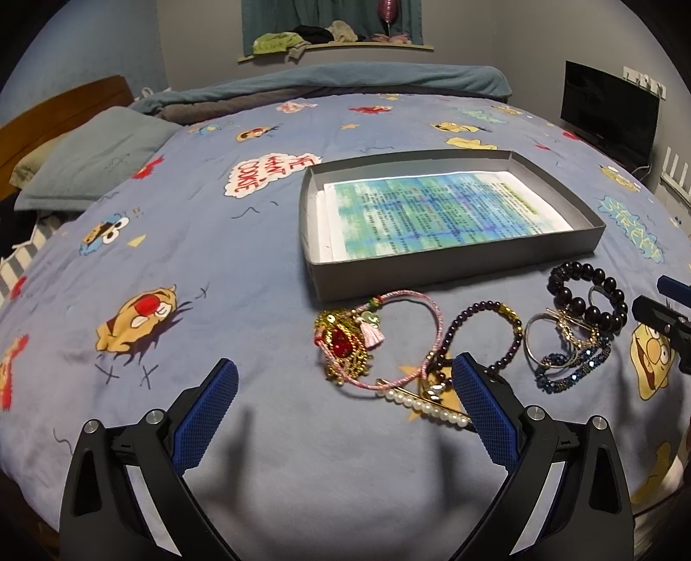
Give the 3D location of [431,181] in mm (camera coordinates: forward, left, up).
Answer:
(306, -109, 130)

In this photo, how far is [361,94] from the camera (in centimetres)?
87.9

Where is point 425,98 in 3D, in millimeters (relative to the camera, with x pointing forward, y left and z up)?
(824, -315, 736)

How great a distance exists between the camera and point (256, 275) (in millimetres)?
218

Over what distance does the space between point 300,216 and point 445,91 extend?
45.58 inches

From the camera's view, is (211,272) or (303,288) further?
(211,272)

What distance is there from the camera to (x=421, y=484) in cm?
10.5

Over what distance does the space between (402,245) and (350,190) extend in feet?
0.40

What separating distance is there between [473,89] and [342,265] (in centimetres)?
127.7

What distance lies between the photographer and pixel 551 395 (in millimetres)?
121

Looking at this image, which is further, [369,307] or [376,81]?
[376,81]

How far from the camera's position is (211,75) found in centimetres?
147.0

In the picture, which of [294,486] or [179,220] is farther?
[179,220]

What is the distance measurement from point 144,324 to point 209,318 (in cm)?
7.1

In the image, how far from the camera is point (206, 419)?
0.252ft

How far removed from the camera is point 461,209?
0.26 meters

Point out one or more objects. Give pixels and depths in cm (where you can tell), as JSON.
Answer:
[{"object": "pink braided cord bracelet", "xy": [426, 319]}, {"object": "dark purple beaded bracelet", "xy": [484, 332]}, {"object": "blue cartoon-print bedspread", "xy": [194, 242], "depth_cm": 26.4}, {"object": "printed blue-green sheet", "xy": [436, 212], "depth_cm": 25.8}, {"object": "red-and-gold ornament", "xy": [343, 345], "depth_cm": 15.7}, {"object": "shallow grey cardboard tray", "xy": [454, 263], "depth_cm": 17.5}]

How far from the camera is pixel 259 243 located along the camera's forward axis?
0.25 meters
